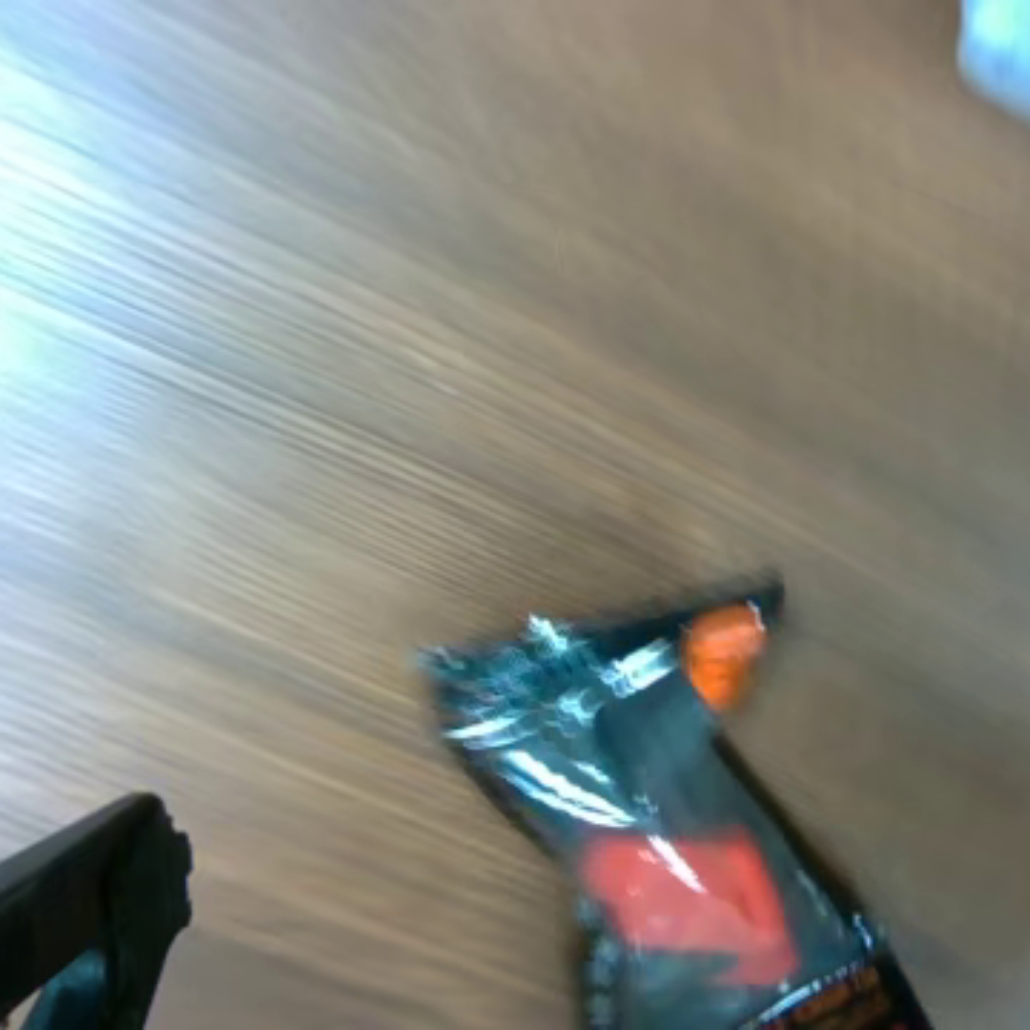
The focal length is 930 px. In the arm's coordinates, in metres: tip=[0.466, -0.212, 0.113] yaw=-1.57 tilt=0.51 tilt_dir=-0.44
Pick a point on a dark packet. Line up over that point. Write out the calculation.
Dark packet: at (733, 939)
Where the gripper would land: (533, 678)
Error right in the image ≈ 0.045 m
Error up in the image ≈ -0.060 m
Image right, in the arm's axes = (cos(yaw), sin(yaw)) = (cos(-1.57), sin(-1.57)) = (0.001, -1.000)
Image up, in the arm's axes = (-sin(yaw), cos(yaw)) = (1.000, 0.001)
Move = error right × image right + error up × image up = 0.045 × (0.001, -1.000) + (-0.060) × (1.000, 0.001) = (-0.060, -0.045) m
New position = tip + move = (0.466, -0.212) + (-0.060, -0.045) = (0.406, -0.257) m
Distance to move = √((-0.060)² + (-0.045)²) = 0.075 m
Lined up before moving (within 0.02 m)? 0.075 ≥ 0.02, so no
